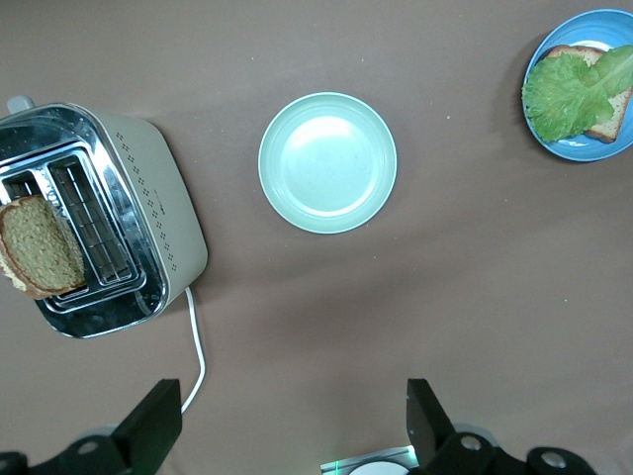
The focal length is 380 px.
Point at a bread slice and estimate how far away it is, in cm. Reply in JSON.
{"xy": [41, 252], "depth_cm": 39.7}
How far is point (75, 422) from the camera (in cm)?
66.6
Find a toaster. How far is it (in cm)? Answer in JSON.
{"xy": [106, 173], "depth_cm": 39.7}
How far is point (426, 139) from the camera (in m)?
0.568
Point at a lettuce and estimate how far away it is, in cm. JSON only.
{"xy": [568, 93], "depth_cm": 51.0}
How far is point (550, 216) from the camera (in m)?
0.592
